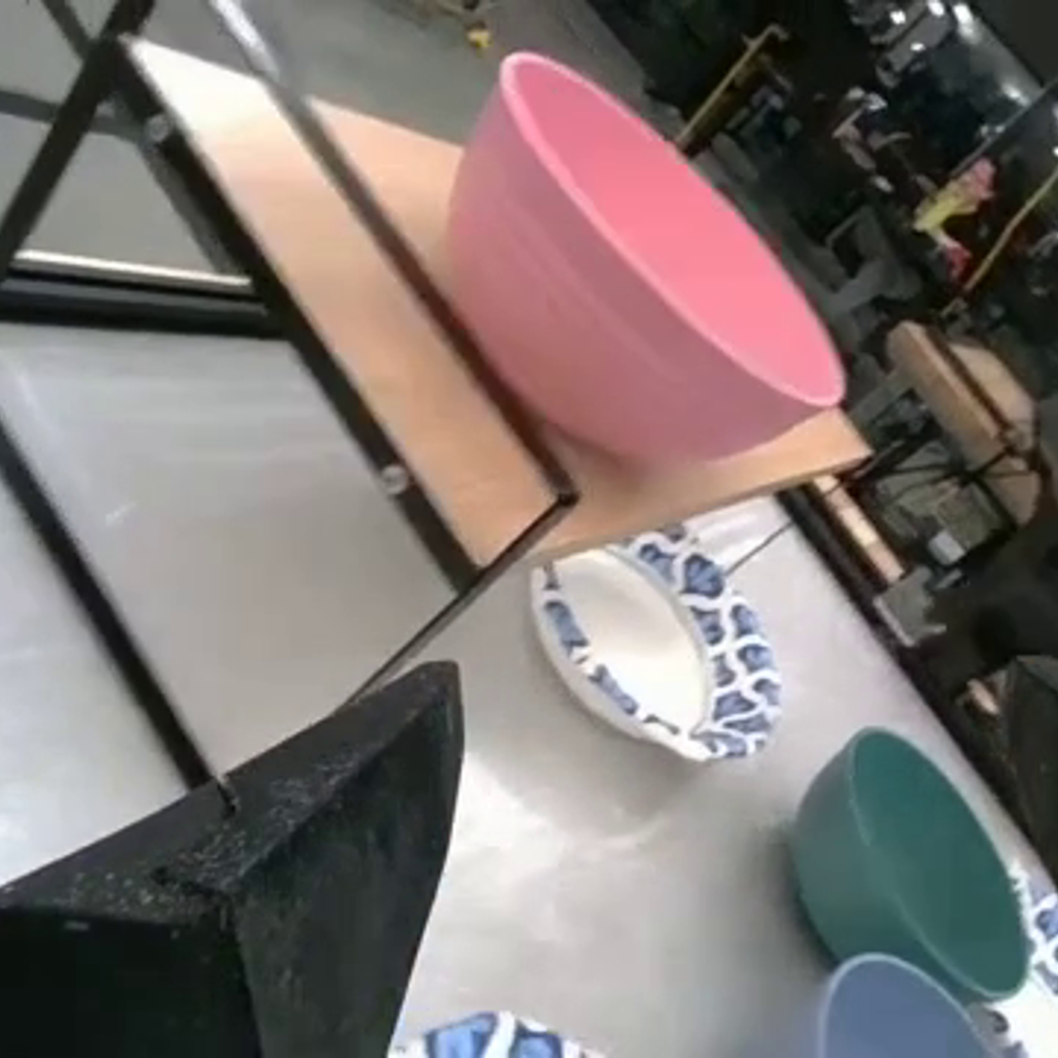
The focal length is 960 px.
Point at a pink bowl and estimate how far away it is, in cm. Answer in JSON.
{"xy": [636, 312], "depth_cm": 25.0}
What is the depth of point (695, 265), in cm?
35.4
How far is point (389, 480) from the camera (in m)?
0.256
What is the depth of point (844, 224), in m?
3.615
